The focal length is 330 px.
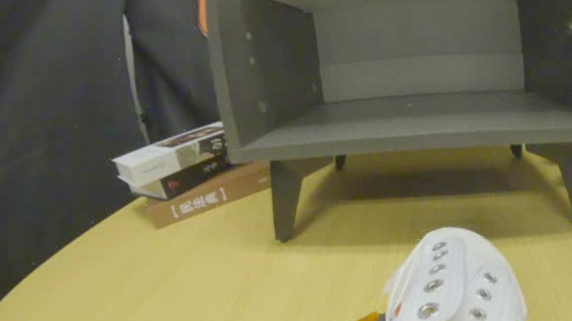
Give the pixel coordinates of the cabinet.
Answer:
[419,19]

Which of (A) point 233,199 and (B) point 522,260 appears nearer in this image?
(B) point 522,260

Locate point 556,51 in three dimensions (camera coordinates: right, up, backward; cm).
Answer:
(29.3, 16.0, -27.0)

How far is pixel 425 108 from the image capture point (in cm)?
35.0

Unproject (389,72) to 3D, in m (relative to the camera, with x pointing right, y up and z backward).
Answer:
(0.153, 0.162, -0.485)

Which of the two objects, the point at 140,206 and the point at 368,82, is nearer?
the point at 368,82

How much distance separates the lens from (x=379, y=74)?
0.49 metres

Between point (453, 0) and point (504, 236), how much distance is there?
0.39 metres

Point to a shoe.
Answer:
(462, 292)

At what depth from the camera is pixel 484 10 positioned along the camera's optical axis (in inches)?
15.13

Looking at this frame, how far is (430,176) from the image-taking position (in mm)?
478

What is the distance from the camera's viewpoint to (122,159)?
540 millimetres

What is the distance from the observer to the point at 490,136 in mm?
230

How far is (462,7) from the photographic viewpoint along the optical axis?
39.6 cm

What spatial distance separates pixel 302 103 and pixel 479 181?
0.29 meters

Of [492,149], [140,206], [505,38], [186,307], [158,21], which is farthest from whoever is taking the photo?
[158,21]

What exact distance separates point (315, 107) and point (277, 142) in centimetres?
20.4

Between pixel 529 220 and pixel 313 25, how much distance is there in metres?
0.45

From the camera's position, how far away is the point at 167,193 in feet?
1.68
